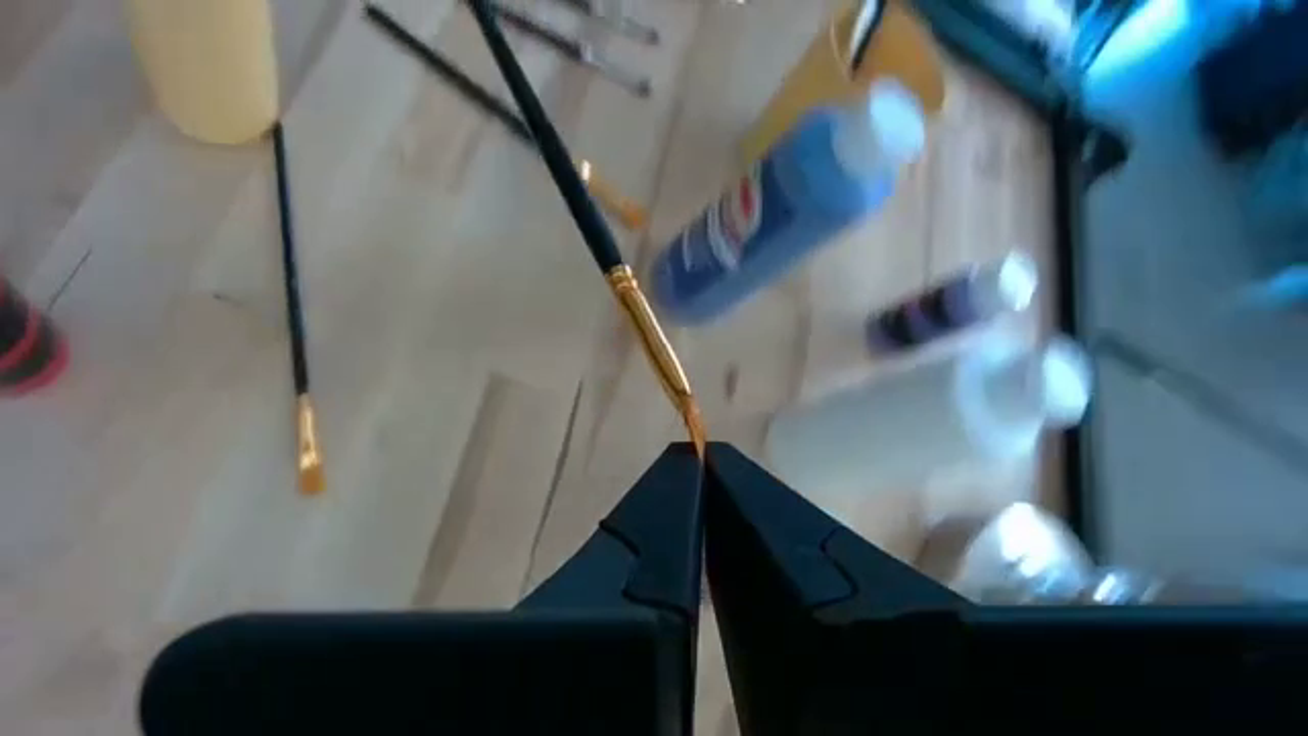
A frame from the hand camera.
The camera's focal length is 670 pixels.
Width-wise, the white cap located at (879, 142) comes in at 1.4 in.
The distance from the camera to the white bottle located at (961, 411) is 10.1 in.
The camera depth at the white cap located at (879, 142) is 9.6 in.
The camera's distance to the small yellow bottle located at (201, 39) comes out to 9.4 in.
